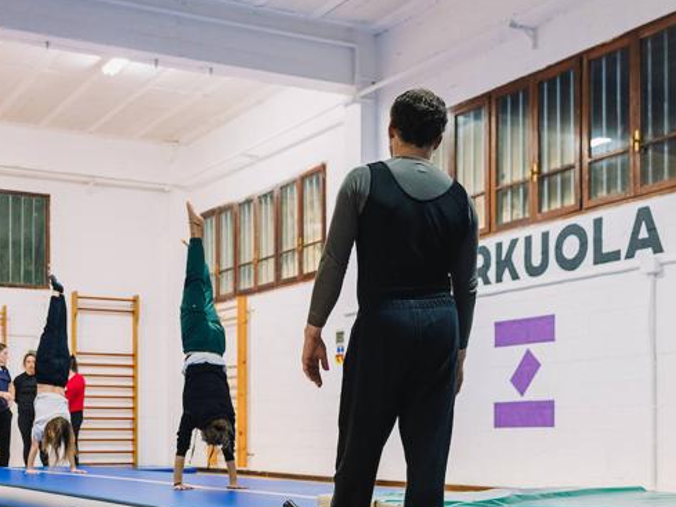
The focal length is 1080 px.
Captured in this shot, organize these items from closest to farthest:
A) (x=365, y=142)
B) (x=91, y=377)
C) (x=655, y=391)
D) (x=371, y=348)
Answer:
(x=371, y=348), (x=655, y=391), (x=365, y=142), (x=91, y=377)

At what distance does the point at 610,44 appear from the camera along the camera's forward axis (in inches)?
302

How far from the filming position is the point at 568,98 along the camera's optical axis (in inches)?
316

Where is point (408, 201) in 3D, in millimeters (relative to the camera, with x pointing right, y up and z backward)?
(204, 152, -3149)

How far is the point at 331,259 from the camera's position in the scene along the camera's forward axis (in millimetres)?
3152

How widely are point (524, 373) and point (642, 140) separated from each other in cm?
197

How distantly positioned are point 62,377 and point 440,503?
577 centimetres

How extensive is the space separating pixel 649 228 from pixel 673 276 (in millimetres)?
367

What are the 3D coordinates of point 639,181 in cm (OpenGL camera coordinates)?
(199, 47, -727)

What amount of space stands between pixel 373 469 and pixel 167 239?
38.2 ft

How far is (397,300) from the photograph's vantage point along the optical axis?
10.2 feet

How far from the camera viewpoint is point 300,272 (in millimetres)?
11595

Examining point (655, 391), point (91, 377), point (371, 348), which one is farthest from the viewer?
point (91, 377)

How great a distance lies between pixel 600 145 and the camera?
7664 mm

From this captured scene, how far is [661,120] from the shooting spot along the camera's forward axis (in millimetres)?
7192

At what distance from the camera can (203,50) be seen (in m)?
9.41

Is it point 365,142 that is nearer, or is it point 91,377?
point 365,142

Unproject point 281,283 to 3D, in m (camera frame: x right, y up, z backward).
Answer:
(-0.63, -0.34, -11.96)

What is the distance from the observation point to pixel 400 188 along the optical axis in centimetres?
316

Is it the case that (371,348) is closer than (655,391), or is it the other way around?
(371,348)

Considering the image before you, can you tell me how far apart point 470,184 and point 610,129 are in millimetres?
1663

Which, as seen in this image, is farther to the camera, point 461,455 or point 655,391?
point 461,455

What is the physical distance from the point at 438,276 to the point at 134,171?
451 inches
